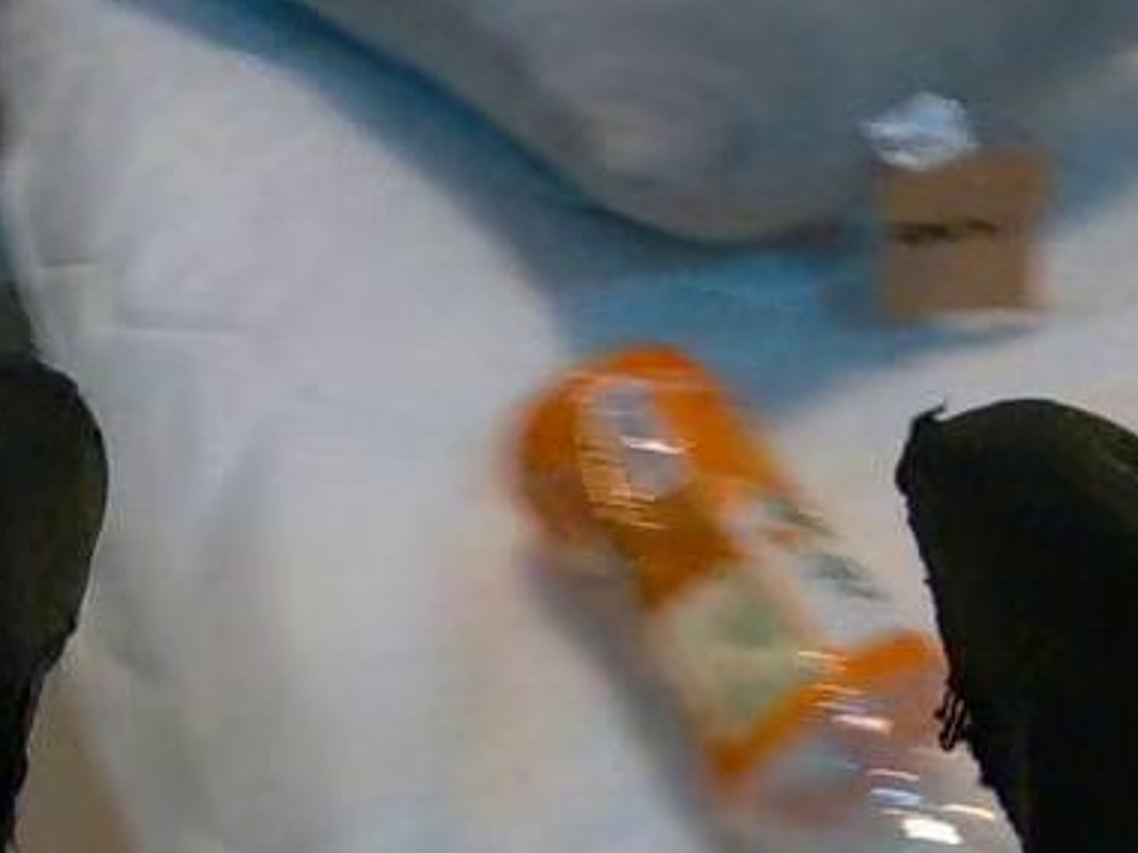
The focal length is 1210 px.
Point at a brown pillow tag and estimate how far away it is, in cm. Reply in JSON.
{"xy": [959, 241], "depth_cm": 35.0}
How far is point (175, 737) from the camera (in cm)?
34.3
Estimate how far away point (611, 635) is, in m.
0.292
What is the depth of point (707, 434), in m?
0.265
